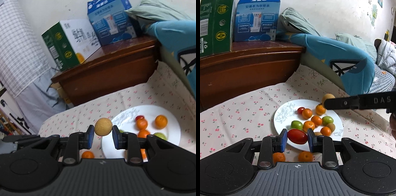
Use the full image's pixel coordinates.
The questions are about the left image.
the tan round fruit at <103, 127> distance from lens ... 14 cm.
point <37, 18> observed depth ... 64 cm.
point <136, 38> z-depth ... 46 cm.
